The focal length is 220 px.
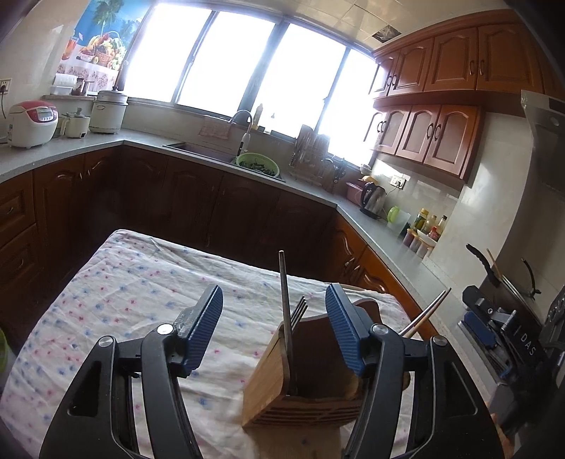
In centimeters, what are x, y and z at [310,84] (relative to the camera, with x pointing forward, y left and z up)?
(164.8, -35.8, 135.4)

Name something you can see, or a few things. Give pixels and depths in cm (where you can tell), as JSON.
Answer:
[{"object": "metal fork", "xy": [298, 310], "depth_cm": 17.0}, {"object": "metal handle", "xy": [284, 282]}, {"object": "kettle", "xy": [372, 199], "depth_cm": 140.2}, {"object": "cloth-covered table", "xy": [134, 293], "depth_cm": 29.7}, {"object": "wooden utensil holder", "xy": [300, 381]}]

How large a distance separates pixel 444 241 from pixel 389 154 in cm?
80.2

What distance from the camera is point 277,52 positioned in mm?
1499

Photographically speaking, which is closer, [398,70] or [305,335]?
[305,335]

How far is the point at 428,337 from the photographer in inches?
18.35

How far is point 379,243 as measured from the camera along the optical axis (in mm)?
884

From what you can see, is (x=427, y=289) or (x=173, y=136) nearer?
(x=427, y=289)

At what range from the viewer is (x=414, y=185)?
1.348m

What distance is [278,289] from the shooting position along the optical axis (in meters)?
0.445

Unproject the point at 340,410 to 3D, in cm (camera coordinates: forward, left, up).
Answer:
(15.8, -7.0, -18.3)

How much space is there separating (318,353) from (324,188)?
1.629m

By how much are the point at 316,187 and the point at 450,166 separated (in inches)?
39.80

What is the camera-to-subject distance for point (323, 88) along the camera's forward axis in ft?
5.468

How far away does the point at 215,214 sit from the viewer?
1307 mm

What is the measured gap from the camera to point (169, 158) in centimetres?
113.2

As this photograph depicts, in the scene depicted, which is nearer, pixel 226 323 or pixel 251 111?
pixel 226 323

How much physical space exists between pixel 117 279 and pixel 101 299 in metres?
0.056
